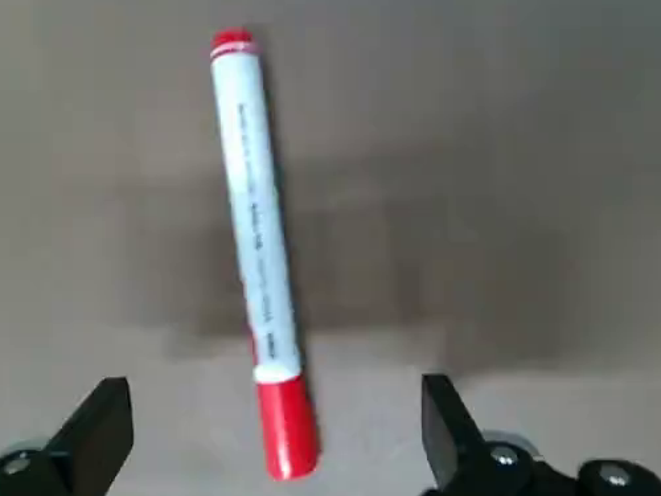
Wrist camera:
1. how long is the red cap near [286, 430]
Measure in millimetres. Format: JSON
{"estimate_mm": 29}
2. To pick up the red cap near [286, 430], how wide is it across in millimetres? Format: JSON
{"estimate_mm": 16}
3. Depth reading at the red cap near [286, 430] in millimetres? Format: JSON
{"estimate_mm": 156}
